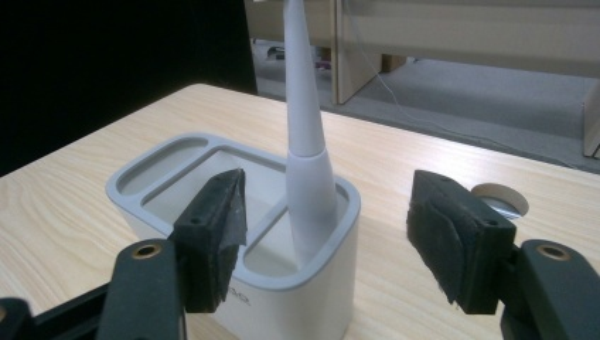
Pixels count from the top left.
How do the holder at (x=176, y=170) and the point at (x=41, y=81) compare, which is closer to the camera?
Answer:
Should be the holder at (x=176, y=170).
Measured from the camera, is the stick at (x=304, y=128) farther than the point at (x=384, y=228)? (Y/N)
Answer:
N
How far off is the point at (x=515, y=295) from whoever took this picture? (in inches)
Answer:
2.6 inches from the camera.
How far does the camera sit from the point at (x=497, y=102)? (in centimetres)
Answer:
Somewhere near 149.3 centimetres.
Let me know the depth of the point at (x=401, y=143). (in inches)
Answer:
About 14.8 inches.
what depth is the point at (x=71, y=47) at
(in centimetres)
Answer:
79.8 centimetres, roughly.
